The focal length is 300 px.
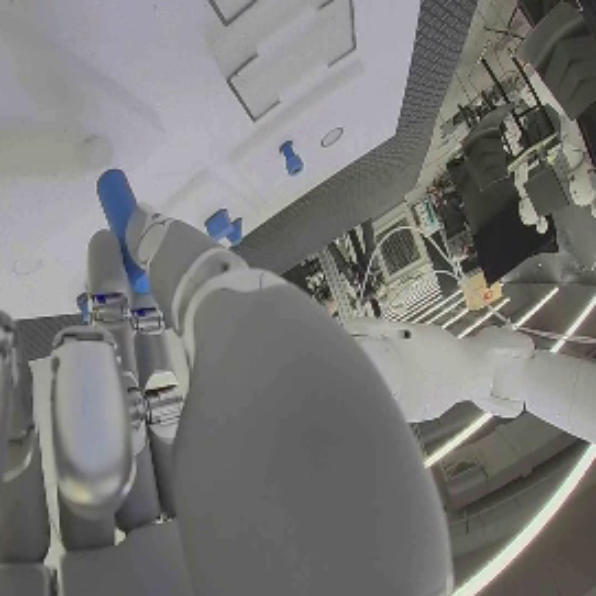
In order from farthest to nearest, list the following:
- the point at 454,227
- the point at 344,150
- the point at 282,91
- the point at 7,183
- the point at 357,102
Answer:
1. the point at 454,227
2. the point at 344,150
3. the point at 357,102
4. the point at 282,91
5. the point at 7,183

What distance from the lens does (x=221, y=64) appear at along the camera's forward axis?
0.131 metres

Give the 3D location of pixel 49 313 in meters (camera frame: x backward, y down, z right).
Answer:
(-0.231, 0.007, -0.253)

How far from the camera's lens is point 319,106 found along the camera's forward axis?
0.680 ft

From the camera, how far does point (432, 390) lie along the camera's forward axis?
0.393 m

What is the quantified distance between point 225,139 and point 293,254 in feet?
1.349

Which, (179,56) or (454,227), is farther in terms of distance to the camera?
(454,227)

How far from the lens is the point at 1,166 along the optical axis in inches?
3.39

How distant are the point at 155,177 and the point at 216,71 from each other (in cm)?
7.5

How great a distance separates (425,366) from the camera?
39.3cm

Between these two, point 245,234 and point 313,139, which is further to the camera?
point 245,234

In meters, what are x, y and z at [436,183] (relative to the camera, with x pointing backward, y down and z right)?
(-2.787, -0.895, 1.388)

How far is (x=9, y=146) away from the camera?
0.274 feet

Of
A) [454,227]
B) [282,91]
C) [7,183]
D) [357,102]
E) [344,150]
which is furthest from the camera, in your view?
[454,227]

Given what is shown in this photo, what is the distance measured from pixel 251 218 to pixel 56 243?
20.3 centimetres

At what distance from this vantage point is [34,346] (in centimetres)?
26.1

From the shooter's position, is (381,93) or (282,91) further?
(381,93)

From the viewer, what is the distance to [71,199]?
0.139m

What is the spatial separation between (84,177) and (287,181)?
19.1 centimetres

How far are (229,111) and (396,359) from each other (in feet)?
1.024

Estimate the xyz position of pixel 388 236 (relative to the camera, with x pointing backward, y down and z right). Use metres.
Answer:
(-2.628, -0.436, 0.807)

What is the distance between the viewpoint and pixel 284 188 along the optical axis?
29.7cm

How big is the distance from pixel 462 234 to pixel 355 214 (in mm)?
2778
